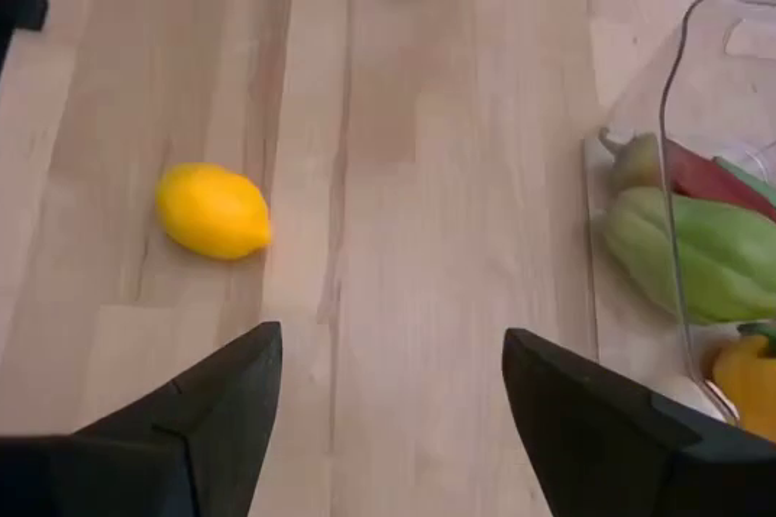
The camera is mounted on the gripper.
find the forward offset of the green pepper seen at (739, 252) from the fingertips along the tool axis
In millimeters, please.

146 millimeters or so.

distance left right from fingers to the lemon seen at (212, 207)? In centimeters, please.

Roughly 8.6 centimeters to the left for the lemon seen at (212, 207).

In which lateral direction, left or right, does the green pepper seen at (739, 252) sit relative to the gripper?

It's right for the green pepper seen at (739, 252).

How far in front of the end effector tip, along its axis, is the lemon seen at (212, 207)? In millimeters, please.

148 millimeters more.

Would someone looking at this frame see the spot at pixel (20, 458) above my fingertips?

No.

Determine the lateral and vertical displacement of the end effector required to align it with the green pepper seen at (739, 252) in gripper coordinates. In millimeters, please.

To line the gripper up with the green pepper seen at (739, 252) in its own frame, it should move 200 millimeters to the right and 28 millimeters down.

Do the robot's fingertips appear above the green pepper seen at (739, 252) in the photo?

No.

